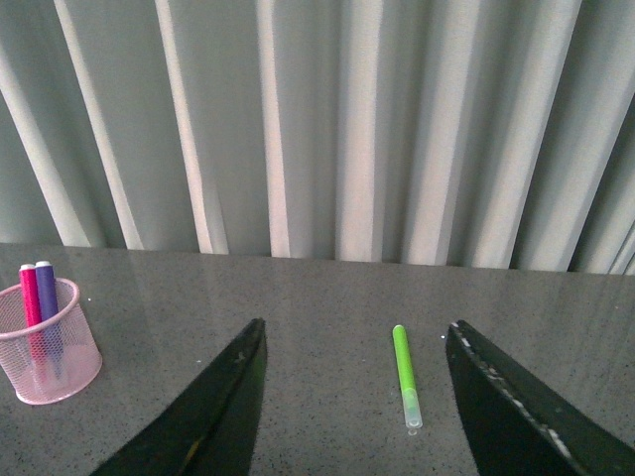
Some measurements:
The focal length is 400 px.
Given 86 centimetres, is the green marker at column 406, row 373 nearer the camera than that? yes
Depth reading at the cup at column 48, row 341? approx. 37 centimetres
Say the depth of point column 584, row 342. approx. 48 centimetres
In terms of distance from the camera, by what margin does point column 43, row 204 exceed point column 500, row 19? approx. 21 centimetres
